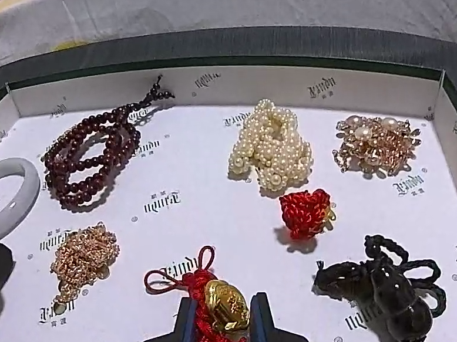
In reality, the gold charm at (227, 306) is 13 mm wide.
